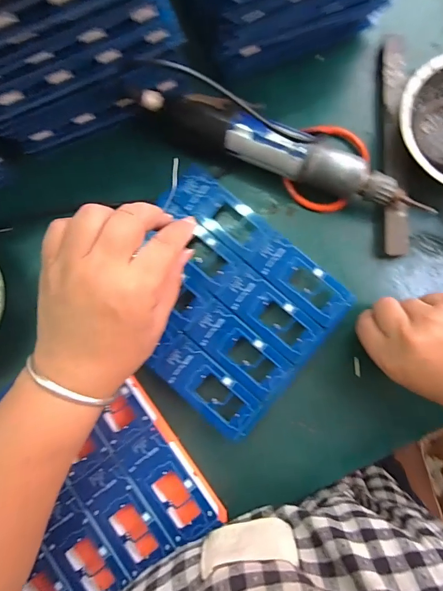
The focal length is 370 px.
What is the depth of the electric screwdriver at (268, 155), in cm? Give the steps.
Edges: (137, 105), (430, 207)
Physical size parallel to the image plane ≈ 27.5 cm
Size in the image = √((430 - 137)² + (207 - 105)²) = 310 px
Depth = focal length · physical size / size in the image = 370 · 27.5 / 310 = 32.8 cm
